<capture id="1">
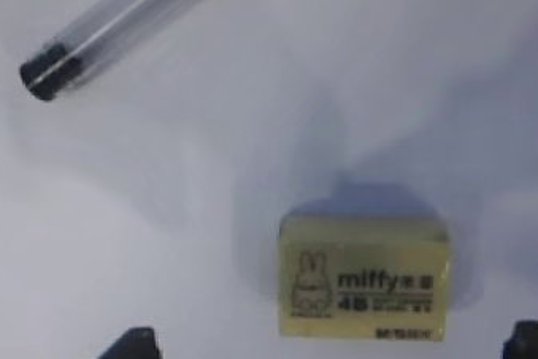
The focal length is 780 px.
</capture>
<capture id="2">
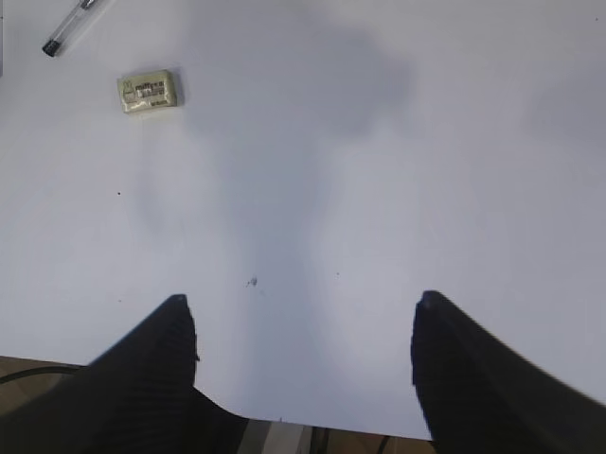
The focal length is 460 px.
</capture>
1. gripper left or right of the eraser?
right
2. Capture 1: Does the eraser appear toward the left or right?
right
